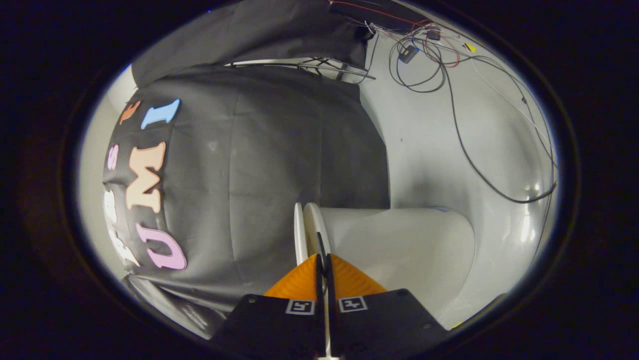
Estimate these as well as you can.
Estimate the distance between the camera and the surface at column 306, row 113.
0.530 m.
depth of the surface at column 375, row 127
0.586 m.
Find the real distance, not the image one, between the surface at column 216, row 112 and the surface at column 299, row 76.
0.386 m.
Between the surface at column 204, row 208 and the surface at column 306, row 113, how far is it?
0.543 m.
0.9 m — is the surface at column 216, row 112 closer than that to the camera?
Yes.
